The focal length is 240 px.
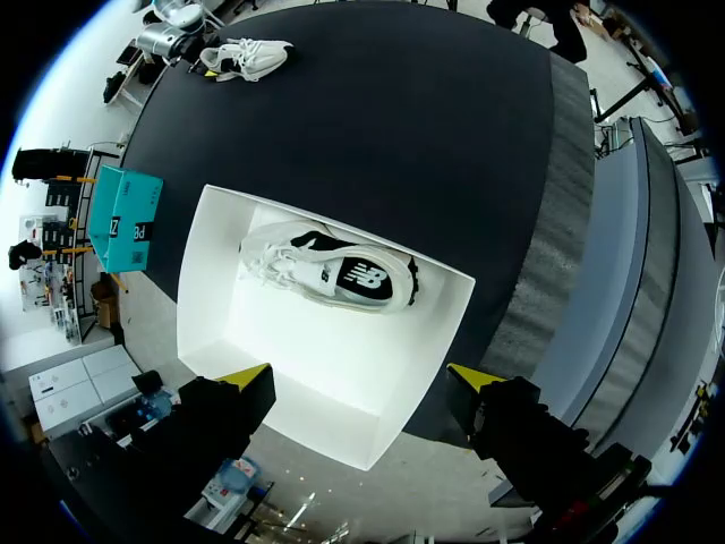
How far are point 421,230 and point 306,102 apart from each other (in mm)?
346

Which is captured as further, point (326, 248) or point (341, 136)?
point (341, 136)

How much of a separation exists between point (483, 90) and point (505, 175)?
187 millimetres

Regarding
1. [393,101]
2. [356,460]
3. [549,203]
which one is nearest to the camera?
[356,460]

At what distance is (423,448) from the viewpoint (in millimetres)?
1149

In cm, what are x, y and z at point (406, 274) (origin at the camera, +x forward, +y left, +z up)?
(29.3, -5.6, 0.4)

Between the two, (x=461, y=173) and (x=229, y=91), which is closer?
(x=461, y=173)

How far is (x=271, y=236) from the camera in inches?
13.79

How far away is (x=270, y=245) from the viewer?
33.5 cm

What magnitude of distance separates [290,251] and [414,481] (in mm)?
1758

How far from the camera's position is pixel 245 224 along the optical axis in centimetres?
40.4

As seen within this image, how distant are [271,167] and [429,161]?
29.2cm

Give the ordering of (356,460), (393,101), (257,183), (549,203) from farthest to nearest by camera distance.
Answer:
1. (257,183)
2. (393,101)
3. (549,203)
4. (356,460)

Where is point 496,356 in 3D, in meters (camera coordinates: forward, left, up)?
(0.351, -0.235, -0.136)

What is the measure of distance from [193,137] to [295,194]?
0.416m

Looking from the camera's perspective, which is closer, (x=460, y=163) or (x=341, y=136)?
(x=460, y=163)

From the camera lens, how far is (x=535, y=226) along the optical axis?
0.318 meters

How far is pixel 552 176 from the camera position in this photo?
0.978ft

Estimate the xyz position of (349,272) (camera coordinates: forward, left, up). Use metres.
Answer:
(0.345, 0.016, 0.008)

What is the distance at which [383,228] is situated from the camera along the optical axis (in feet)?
1.222

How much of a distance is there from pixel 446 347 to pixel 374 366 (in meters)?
0.194

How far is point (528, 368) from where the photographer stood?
339 mm

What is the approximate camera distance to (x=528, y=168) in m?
0.308
